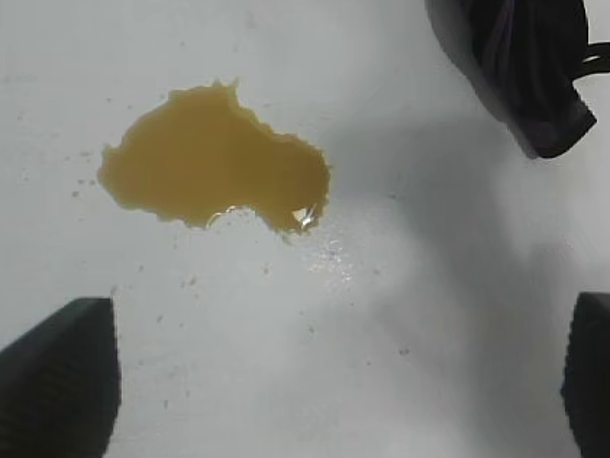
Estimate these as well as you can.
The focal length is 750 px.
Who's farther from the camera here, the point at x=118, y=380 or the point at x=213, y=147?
the point at x=213, y=147
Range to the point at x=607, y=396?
about 11 cm
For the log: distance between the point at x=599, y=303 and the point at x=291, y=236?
about 25 cm
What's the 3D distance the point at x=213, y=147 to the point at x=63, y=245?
about 8 cm
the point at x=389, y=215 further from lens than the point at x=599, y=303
yes
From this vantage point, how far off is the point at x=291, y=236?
about 36 cm
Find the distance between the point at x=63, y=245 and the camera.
about 31 cm
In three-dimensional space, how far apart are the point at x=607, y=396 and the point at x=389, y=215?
about 25 cm
